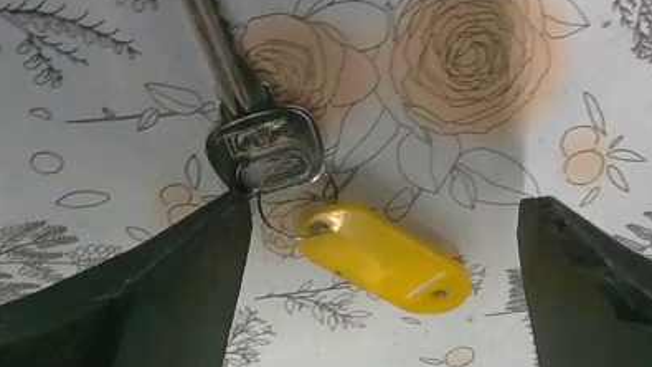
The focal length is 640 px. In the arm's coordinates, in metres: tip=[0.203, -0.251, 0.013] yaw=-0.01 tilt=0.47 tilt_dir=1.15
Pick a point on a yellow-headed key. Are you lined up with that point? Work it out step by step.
Yellow-headed key: at (365, 248)
Spot straight below the gripper: (375, 193)
Offset right in the picture ≈ -0.004 m
Offset up in the picture ≈ -0.012 m
Picture right, in the arm's axes = (cos(yaw), sin(yaw)) = (cos(-0.01), sin(-0.01)) = (1.000, -0.010)
Picture up, in the arm's axes = (-sin(yaw), cos(yaw)) = (0.010, 1.000)
Move = offset right × picture right + offset up × picture up = -0.004 × (1.000, -0.010) + (-0.012) × (0.010, 1.000) = (-0.004, -0.012) m
New position = tip + move = (0.203, -0.251) + (-0.004, -0.012) = (0.199, -0.263) m
Distance to move = √((-0.004)² + (-0.012)²) = 0.013 m
Lined up (within 0.02 m)? 0.013 < 0.02, so yes
